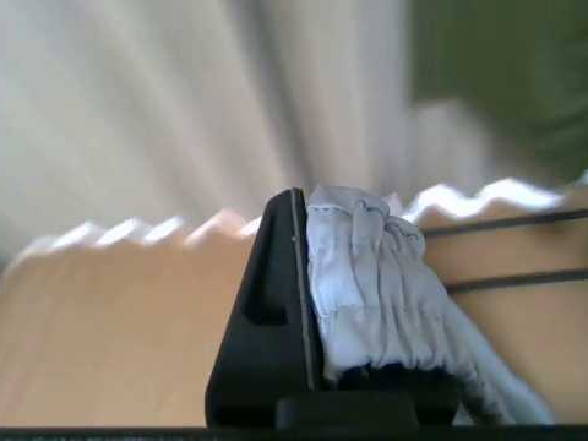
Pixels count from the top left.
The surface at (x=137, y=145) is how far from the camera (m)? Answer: 1.047 m
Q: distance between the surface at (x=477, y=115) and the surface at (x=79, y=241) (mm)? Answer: 1368 mm
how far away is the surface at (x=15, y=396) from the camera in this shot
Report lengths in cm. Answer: 121.8 cm
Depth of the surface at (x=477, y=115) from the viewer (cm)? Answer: 80.2 cm
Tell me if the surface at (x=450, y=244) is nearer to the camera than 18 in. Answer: No
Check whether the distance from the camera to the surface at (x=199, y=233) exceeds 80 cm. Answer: Yes
